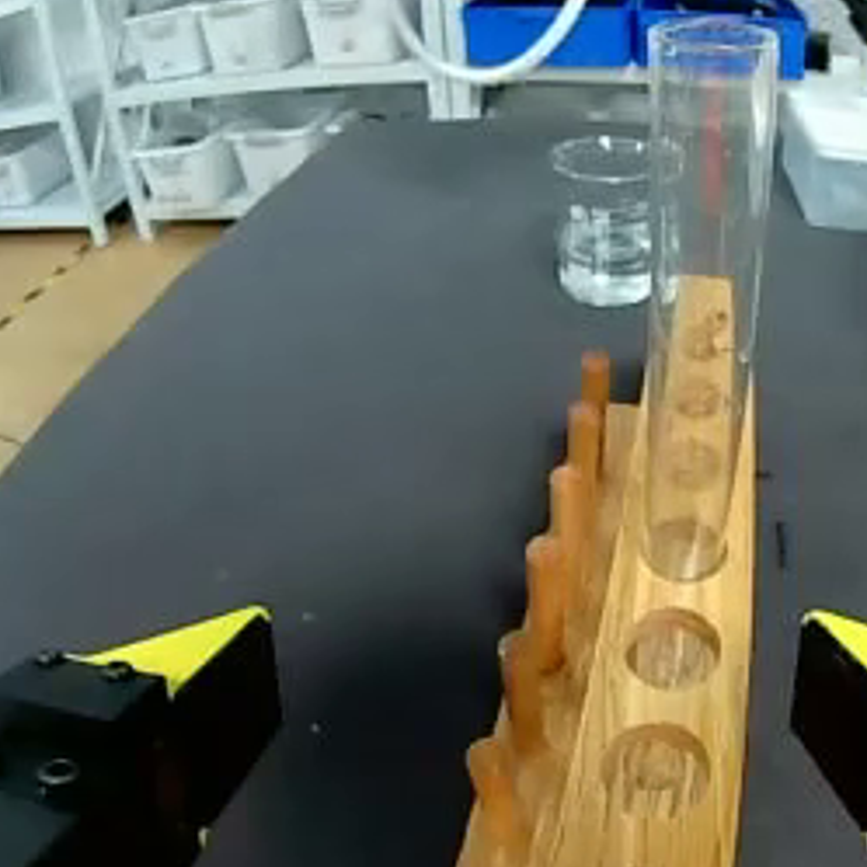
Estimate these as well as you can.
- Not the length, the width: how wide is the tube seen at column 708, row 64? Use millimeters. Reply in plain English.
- 18 mm or so.
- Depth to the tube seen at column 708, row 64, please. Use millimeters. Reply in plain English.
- Somewhere near 102 mm.
